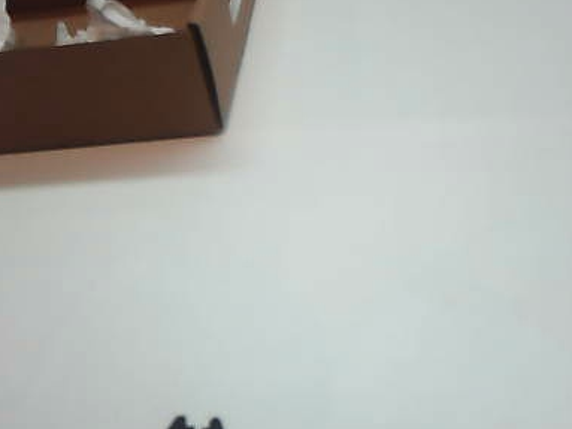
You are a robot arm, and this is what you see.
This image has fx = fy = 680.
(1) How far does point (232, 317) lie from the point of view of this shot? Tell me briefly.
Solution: The distance between the lens and point (232, 317) is 260 mm.
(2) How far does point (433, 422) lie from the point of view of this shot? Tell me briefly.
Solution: The distance between the lens and point (433, 422) is 217 mm.
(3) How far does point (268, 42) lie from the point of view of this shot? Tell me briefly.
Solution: The distance between the lens and point (268, 42) is 415 mm.
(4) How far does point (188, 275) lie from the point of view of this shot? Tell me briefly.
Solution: The distance between the lens and point (188, 275) is 280 mm.
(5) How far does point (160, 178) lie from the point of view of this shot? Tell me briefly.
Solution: The distance between the lens and point (160, 178) is 331 mm.
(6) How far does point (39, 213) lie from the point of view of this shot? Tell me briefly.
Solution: The distance between the lens and point (39, 213) is 326 mm.
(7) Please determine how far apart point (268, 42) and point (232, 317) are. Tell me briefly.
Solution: The Euclidean distance from point (268, 42) to point (232, 317) measures 213 mm.
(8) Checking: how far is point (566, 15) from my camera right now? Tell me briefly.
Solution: The estimated depth of point (566, 15) from the camera is 378 mm.
